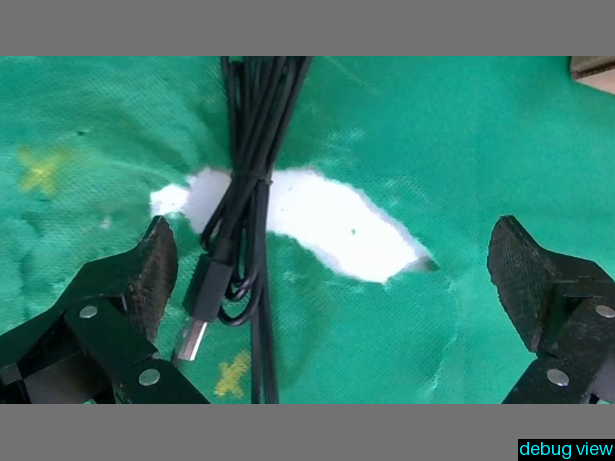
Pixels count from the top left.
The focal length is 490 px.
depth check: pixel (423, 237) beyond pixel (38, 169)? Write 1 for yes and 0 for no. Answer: 1
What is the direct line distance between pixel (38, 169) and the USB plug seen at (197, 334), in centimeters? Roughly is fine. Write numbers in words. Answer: Eight centimetres.
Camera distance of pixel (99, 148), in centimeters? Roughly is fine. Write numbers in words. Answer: Sixteen centimetres.
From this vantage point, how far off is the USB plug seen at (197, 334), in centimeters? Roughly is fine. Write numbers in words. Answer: Seventeen centimetres.
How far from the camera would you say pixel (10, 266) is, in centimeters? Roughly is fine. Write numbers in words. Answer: Fifteen centimetres.
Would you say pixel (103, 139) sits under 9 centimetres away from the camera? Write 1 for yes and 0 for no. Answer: 0
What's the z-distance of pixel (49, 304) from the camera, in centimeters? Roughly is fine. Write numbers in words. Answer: Sixteen centimetres.
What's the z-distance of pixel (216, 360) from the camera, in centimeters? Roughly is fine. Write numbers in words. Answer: Eighteen centimetres.
